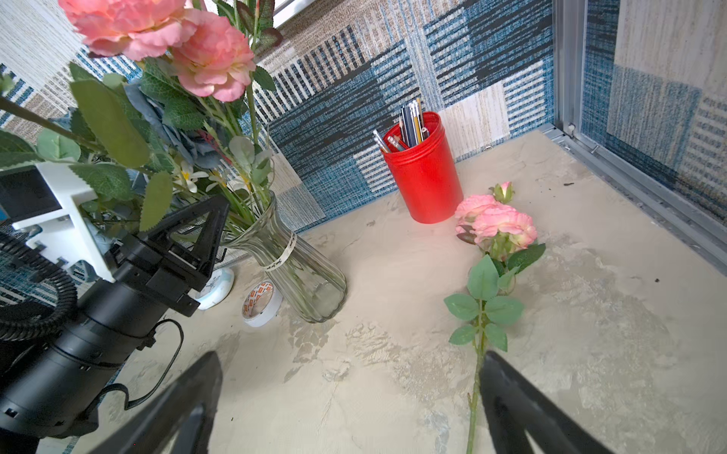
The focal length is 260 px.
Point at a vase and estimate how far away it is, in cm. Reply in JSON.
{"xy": [309, 281], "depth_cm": 40.0}
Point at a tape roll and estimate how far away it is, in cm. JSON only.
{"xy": [258, 314], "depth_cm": 51.1}
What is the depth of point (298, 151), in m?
0.584
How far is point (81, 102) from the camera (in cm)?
18.8
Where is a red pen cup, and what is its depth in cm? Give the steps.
Pixel: (422, 169)
Endpoints: (397, 183), (452, 157)
Apparent size = sqrt((452 - 397)**2 + (183 - 157)**2) = 61 px
Real size ~ 10.0 cm
Depth = focal length * real size / apparent size = 260 * 10.0 / 61 = 42.6 cm
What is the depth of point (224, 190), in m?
0.297
